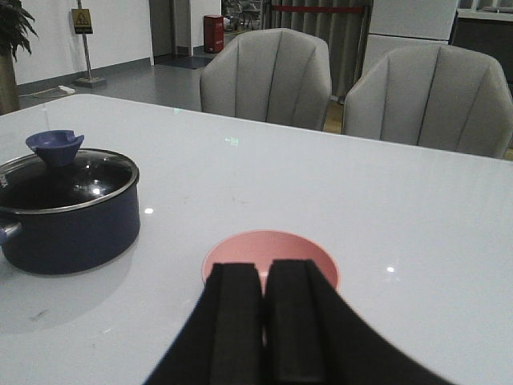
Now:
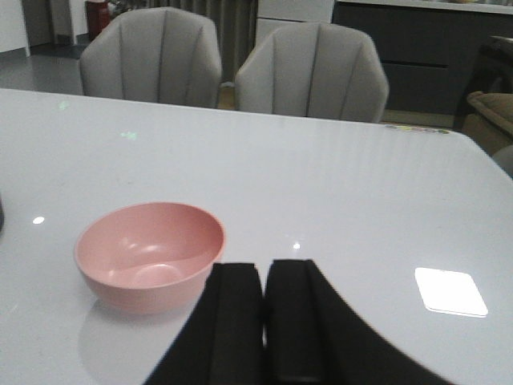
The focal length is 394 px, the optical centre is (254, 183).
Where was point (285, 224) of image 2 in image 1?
[394, 265]
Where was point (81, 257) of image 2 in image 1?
[207, 276]
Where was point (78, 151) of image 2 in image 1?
[199, 167]
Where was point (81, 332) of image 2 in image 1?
hidden
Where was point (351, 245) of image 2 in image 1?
[467, 298]
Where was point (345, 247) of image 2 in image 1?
[461, 300]
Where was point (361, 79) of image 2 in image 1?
[484, 107]
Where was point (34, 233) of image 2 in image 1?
[163, 243]
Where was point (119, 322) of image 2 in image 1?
hidden
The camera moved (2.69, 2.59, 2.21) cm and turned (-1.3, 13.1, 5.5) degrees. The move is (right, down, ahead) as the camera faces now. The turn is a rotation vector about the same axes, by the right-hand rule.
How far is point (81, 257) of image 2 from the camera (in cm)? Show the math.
In image 1: (207, 276)
Lens distortion: small
Without the rotation = (207, 276) rotated by (1.3, -13.1, -5.5) degrees = (121, 280)
Parallax in x = 121 - 81 = 40 px
Pixels from centre = 121 - 254 = -133 px
Depth = (focal length × move right - pixels from centre × move ahead) / parallax = (394 × 2.69 - (-133) × 2.21) / 40 = (1059.86 - (-293.93)) / 40 = 1353.79 / 40 = 33.8 cm
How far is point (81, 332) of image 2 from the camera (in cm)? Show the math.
In image 1: hidden, so can't triangulate
Estimated depth ≈ 33.8 cm
